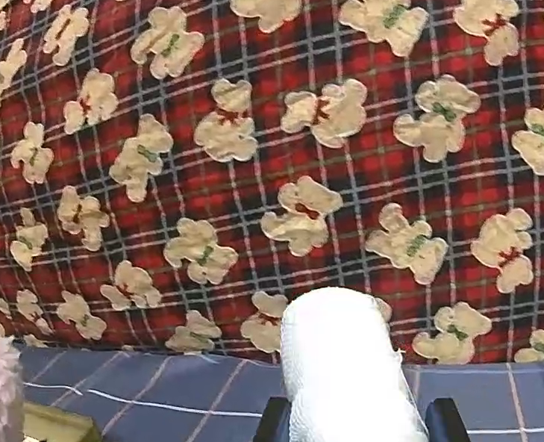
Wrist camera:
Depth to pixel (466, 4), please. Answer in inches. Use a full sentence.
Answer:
The distance between the lens and pixel (466, 4) is 13.3 in.
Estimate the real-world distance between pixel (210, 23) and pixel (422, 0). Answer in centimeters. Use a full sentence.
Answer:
Pixel (210, 23) and pixel (422, 0) sit about 18.7 cm from each other.
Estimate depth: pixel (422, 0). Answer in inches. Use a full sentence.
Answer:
Pixel (422, 0) lies at roughly 13.7 in from the camera.
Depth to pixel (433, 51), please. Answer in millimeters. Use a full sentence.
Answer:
Pixel (433, 51) is at a depth of 354 mm.
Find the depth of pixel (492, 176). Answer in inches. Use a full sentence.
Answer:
The z-distance from the camera to pixel (492, 176) is 14.6 in.
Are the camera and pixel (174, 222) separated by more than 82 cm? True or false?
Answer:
false
